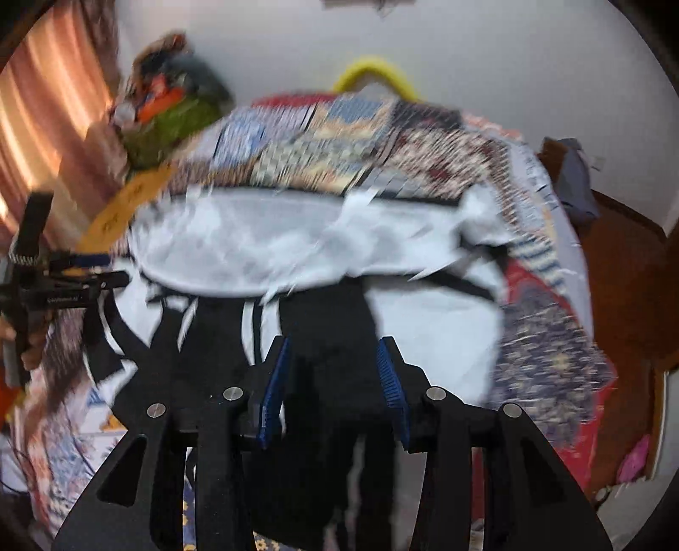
- Is the point at [351, 296] more than 32 cm from where the picture was taken?
= no
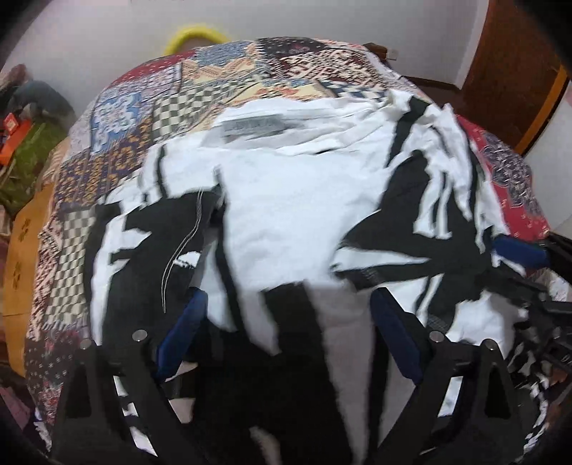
- Is the point at [250, 316] more than 4.4 cm from where the picture was taken?
= yes
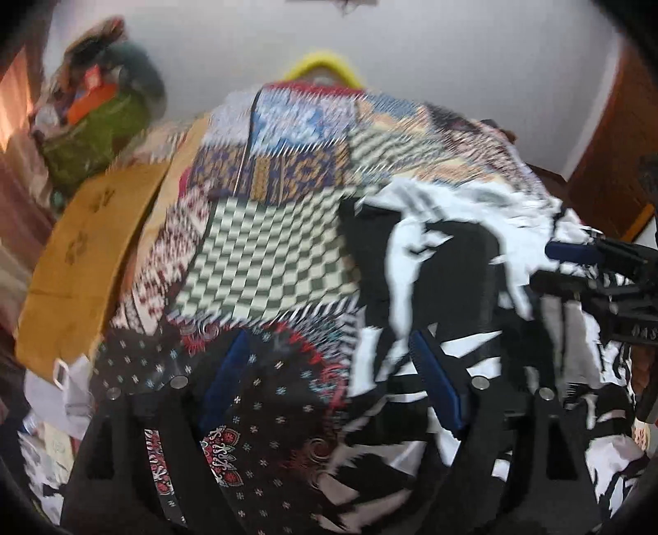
- Is the point at [267, 448] more than 33 cm from where the picture was taken?
= no
